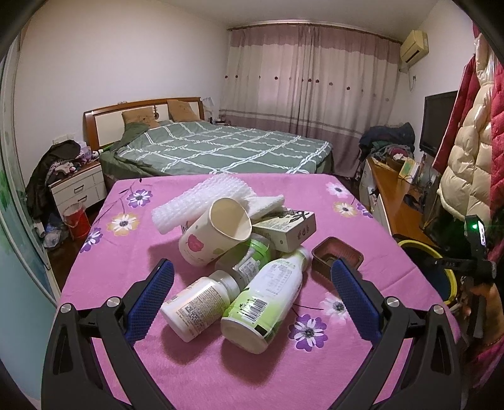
[request] Would lifting the small brown tin at (339, 246) straight up in the picture leave it on the right side of the image?
[reply] yes
[request] If the photo were flipped horizontally, which side would the small brown tin at (339, 246) be on, left or right?
[reply] left
